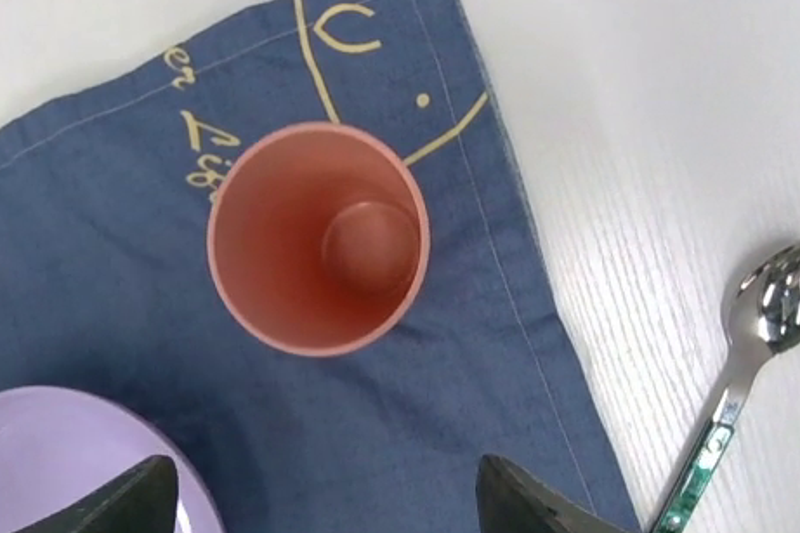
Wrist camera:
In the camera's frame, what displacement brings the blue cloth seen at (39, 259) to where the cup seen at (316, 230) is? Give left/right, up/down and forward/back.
Right 6.9in / up 0.3in / back 2.1in.

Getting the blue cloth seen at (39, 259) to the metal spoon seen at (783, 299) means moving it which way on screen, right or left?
Right.

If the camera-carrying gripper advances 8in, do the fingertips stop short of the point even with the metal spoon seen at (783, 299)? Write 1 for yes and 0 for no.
0

